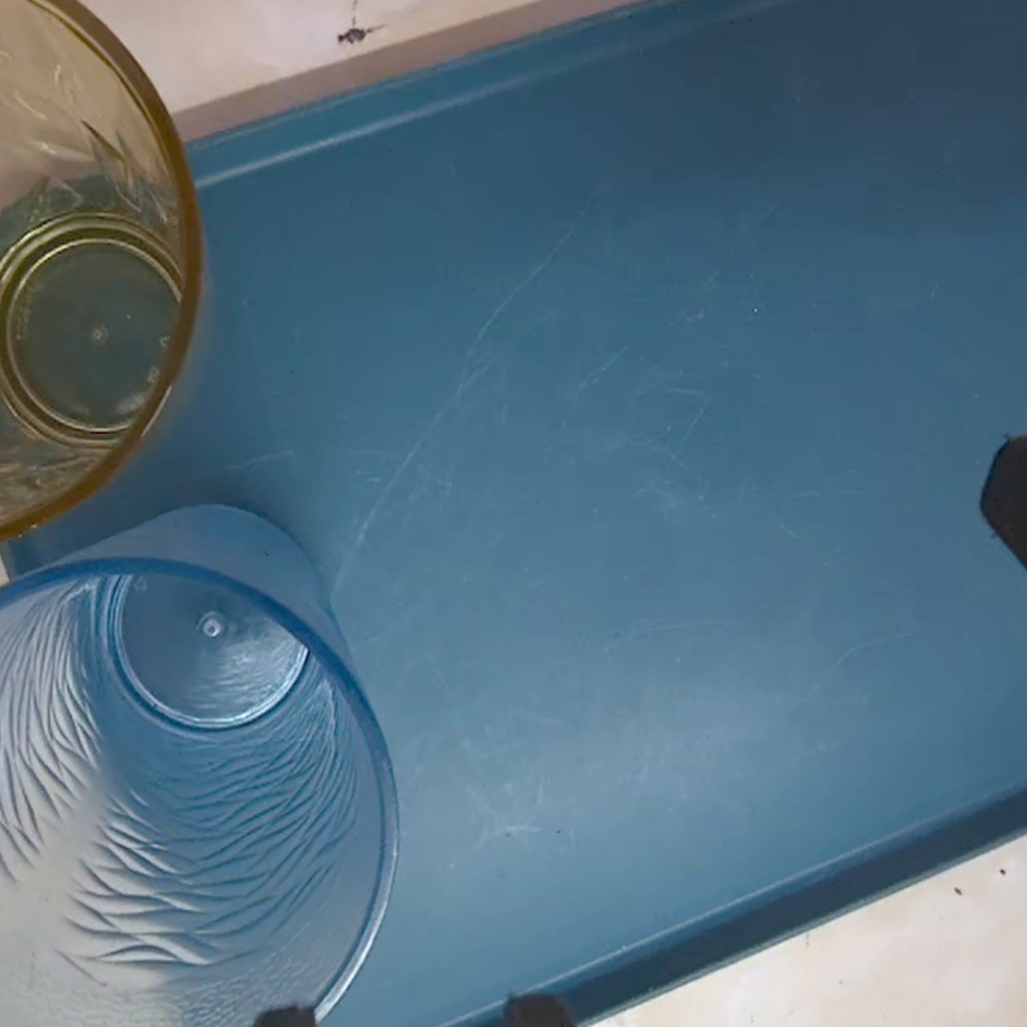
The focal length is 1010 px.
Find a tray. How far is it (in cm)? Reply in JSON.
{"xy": [651, 294], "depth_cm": 30.2}
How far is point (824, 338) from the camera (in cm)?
31.1
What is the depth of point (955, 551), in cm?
32.5
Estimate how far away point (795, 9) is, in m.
0.301
